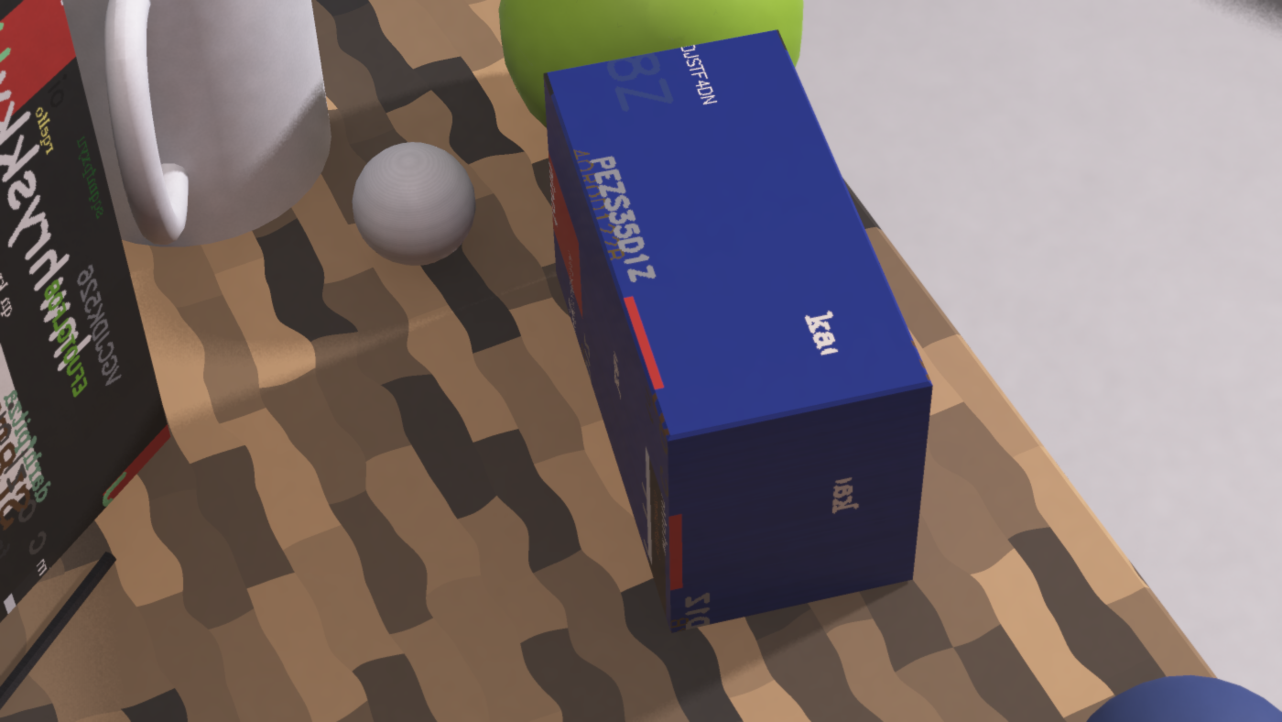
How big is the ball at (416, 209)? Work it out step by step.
Actual size: about 3.2 cm
Endpoints: (386, 148), (441, 258)
Size in pixels = sqrt((441 - 386)^2 + (258 - 148)^2) = 123 px
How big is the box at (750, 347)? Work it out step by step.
Actual size: about 14.0 cm
Endpoints: (656, 53), (830, 597)
Size in pixels = sqrt((830 - 656)^2 + (597 - 53)^2) = 571 px
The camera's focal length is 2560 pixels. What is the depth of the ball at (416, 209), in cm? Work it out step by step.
Distance from the camera = focal length * actual size / size in pixels = 2560 * 3.2 / 123 = 66.6 cm
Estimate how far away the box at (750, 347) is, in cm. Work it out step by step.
Distance from the camera = focal length * actual size / size in pixels = 2560 * 14.0 / 571 = 62.8 cm
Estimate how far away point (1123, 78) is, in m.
2.006
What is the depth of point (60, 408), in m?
0.601
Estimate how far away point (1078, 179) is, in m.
1.934
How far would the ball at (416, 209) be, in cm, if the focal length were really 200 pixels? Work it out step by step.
Distance from the camera = focal length * actual size / size in pixels = 200 * 3.2 / 123 = 5.2 cm
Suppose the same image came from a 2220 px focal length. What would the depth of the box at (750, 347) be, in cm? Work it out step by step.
Distance from the camera = focal length * actual size / size in pixels = 2220 * 14.0 / 571 = 54.4 cm
